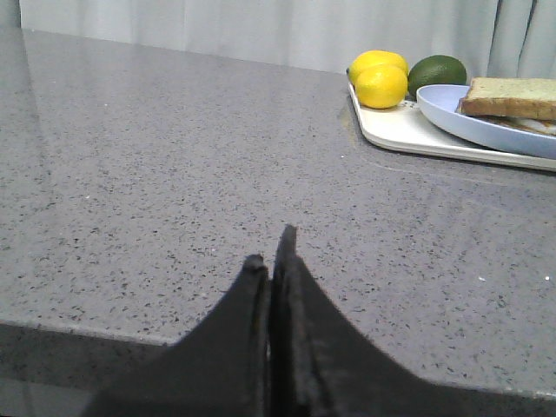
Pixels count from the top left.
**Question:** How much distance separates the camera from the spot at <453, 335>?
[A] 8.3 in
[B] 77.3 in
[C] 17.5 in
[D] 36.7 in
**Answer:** [A]

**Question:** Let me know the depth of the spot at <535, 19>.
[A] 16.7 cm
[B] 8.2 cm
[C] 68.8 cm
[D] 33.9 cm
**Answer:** [C]

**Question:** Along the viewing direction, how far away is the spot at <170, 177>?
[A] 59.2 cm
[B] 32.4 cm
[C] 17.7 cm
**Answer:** [B]

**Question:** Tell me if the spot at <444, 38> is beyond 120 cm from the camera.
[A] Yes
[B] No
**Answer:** [B]

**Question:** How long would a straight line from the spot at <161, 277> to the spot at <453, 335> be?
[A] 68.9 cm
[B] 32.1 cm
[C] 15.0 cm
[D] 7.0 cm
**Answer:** [C]

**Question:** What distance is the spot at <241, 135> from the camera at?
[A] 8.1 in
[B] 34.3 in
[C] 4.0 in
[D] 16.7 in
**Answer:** [D]

